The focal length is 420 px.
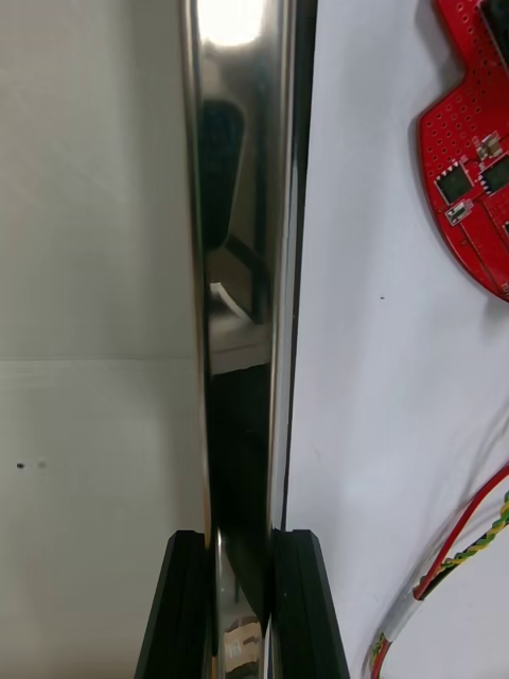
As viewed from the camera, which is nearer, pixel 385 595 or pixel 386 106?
pixel 386 106

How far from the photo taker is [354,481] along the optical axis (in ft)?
0.45

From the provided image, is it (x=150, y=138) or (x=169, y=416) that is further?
(x=169, y=416)

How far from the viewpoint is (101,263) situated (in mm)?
97

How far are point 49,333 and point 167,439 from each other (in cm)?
4.4

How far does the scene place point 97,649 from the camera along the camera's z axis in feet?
0.54

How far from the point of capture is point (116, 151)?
0.09 m

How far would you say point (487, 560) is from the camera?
16.3cm

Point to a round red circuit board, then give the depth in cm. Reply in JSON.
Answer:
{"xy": [473, 149], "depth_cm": 9.4}

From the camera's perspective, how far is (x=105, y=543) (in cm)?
13.8

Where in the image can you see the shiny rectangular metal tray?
(241, 213)

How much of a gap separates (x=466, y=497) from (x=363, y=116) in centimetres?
12.9

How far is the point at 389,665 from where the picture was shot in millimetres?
191

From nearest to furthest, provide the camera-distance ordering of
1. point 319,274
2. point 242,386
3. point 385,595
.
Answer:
point 242,386 → point 319,274 → point 385,595

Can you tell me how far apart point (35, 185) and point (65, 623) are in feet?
0.51

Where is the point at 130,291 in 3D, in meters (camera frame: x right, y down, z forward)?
(-0.028, -0.012, 0.101)

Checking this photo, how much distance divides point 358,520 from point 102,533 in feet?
0.28

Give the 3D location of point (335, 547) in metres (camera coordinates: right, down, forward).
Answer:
(0.033, 0.076, 0.151)

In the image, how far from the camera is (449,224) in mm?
101
